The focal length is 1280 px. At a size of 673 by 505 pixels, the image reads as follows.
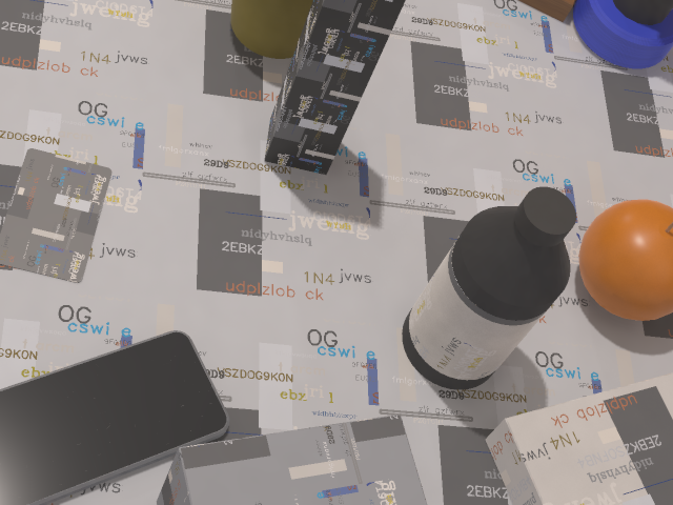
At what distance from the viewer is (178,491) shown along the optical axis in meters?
0.654

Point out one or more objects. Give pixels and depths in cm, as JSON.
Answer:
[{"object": "card", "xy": [53, 216], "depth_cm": 78.3}, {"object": "phone", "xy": [87, 422], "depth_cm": 71.5}, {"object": "bottle", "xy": [490, 289], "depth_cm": 70.2}]

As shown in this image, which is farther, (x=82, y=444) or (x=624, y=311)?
(x=624, y=311)

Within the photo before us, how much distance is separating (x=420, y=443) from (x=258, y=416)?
100mm

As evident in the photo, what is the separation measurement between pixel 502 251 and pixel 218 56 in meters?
0.287

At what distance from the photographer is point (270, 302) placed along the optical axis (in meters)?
0.793

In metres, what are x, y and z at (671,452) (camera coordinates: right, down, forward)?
(0.202, 0.121, 0.772)

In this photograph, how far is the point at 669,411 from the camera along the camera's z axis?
787mm

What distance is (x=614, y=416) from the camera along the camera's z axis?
775 mm

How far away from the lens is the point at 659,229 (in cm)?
80.7

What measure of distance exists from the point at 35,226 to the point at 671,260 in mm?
394

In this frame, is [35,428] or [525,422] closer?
[35,428]

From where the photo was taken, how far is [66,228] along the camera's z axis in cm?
78.1

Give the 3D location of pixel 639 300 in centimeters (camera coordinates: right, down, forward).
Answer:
(19.2, 3.0, 80.9)

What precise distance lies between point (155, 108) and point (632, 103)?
361 millimetres

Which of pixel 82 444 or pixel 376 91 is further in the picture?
pixel 376 91

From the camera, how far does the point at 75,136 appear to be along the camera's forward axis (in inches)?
32.19

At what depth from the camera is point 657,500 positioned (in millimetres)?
753
